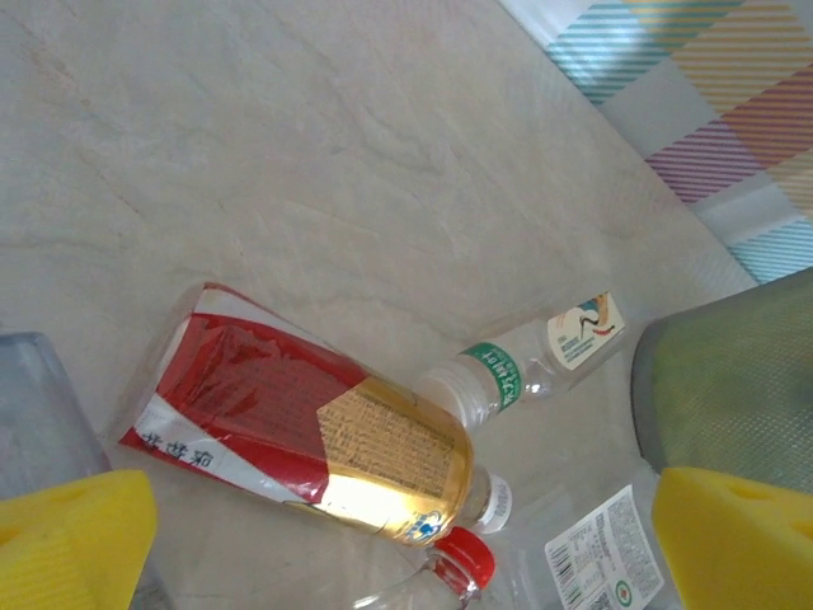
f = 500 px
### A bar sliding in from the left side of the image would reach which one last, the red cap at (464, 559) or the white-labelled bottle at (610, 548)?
The white-labelled bottle

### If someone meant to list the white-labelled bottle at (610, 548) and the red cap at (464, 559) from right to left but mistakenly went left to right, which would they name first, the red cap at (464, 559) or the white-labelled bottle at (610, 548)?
The red cap

